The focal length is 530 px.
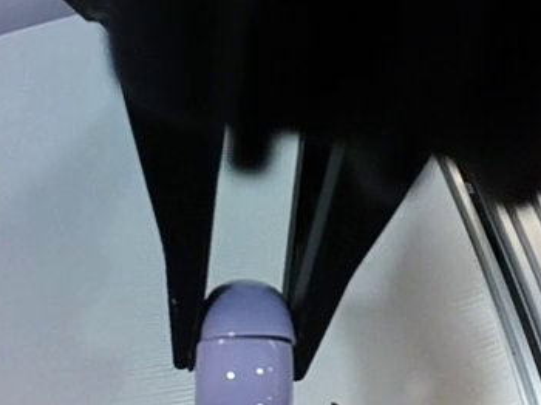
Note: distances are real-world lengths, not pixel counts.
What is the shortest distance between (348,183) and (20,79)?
671mm

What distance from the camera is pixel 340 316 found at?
1.427ft

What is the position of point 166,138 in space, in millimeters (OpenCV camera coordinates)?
(-19, -11, 92)

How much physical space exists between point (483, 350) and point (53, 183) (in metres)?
0.458

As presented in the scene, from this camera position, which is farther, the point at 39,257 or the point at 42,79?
the point at 42,79

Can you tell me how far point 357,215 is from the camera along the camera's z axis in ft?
0.338

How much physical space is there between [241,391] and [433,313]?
366 mm

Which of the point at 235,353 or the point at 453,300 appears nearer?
the point at 235,353

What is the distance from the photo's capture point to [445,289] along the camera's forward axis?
437 millimetres

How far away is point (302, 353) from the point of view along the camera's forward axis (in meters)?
0.122

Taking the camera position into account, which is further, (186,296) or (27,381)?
(27,381)

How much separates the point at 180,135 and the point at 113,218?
441 mm

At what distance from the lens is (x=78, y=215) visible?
0.516 metres

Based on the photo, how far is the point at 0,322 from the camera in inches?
17.94

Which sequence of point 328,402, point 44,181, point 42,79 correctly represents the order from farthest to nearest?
point 42,79, point 44,181, point 328,402

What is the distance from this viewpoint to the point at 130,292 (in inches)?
18.24

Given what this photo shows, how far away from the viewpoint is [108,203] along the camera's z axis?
0.521 m

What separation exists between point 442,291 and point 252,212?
190 mm

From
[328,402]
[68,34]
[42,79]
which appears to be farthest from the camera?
[68,34]

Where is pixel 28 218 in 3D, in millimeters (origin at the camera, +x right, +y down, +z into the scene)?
(-256, 20, 519)

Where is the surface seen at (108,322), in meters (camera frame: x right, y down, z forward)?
(-0.143, 0.109, 0.449)

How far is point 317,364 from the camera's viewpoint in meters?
0.414

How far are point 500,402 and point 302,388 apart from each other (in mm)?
161
